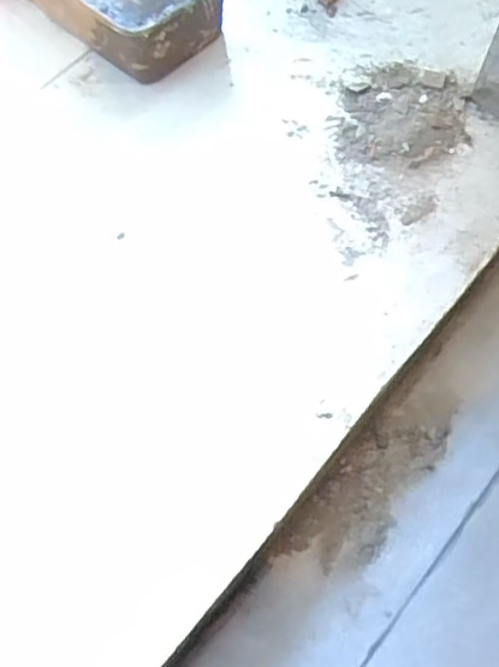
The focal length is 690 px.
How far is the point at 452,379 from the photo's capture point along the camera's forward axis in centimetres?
52.4

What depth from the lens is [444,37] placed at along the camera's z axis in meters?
0.59

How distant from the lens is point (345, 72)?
1.893 feet

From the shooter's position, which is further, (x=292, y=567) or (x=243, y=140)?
(x=243, y=140)

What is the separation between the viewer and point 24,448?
45.9 cm

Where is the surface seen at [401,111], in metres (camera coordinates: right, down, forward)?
(0.125, -0.182, 0.552)

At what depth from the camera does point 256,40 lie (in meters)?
0.60

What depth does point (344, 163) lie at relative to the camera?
0.54 metres

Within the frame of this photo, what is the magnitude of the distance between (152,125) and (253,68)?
0.11m

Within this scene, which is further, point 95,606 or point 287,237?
point 287,237

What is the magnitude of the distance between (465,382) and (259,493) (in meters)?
0.19

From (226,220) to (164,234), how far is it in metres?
0.05

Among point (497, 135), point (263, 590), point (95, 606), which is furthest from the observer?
point (497, 135)

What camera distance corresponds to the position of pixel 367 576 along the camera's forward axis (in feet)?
1.57

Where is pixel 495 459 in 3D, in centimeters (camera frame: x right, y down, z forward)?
(17.8, 9.0, 50.4)

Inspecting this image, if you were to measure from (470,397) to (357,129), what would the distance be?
231 mm

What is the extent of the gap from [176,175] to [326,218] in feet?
0.41

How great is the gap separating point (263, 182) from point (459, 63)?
0.21 meters

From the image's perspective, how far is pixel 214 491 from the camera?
1.484 ft

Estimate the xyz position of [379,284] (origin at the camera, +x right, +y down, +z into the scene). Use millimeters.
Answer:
(95, -36, 499)

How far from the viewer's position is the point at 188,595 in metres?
0.43

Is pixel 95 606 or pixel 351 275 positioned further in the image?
pixel 351 275

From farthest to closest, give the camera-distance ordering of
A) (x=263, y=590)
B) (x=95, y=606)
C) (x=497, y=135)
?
(x=497, y=135) > (x=263, y=590) > (x=95, y=606)
